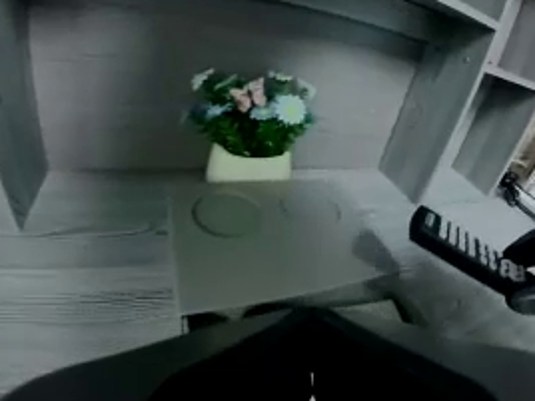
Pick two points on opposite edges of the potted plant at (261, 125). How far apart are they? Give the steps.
Real size ≈ 16.5 cm
Endpoints: (192, 125), (310, 125)
Size in the image = 310 − 192 = 118 px
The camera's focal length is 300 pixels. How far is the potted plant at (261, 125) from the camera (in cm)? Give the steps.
Distance from the camera = focal length × real size ÷ size in the image = 300 × 16.5 ÷ 118 = 41.9 cm
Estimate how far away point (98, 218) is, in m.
0.337
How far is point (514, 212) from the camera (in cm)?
63.2
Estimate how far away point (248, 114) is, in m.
0.381
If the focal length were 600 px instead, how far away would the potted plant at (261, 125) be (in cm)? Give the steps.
Distance from the camera = focal length × real size ÷ size in the image = 600 × 16.5 ÷ 118 = 83.9 cm
